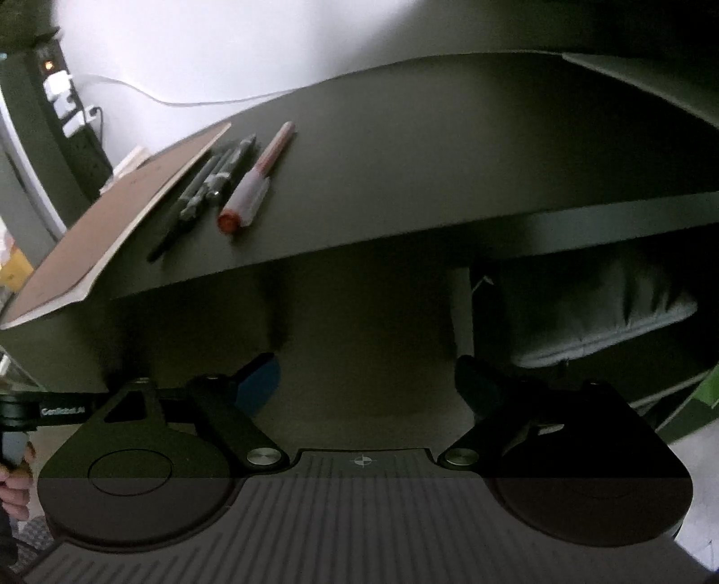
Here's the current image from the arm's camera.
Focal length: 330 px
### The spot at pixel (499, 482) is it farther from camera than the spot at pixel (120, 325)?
No.

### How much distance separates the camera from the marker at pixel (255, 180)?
15.9 cm.

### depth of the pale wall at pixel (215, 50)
42.4 cm.

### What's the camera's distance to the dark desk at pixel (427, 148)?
14.9 cm.

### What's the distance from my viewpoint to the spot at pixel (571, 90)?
18.4 cm.

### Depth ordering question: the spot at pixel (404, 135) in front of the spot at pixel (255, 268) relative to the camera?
No.

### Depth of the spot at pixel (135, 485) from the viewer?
4.0 cm.

